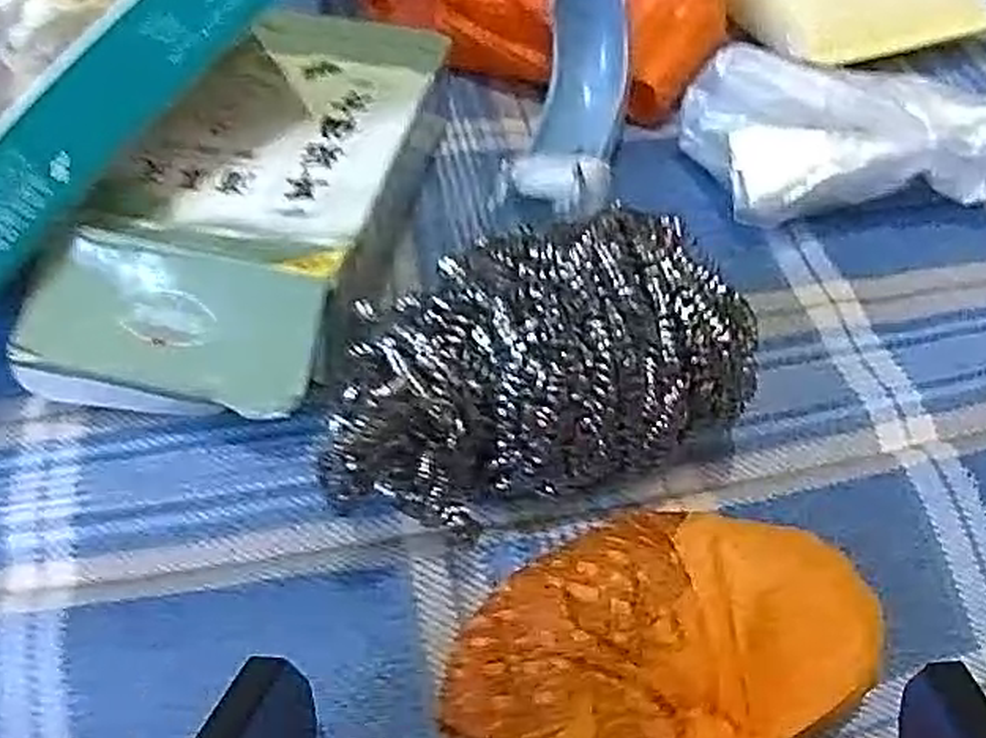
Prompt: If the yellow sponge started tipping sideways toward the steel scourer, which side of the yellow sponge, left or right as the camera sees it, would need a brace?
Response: left

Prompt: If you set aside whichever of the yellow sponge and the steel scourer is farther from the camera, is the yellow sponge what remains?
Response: no

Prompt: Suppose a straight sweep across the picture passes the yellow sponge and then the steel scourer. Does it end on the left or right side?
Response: left

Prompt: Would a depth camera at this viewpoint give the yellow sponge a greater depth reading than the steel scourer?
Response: yes

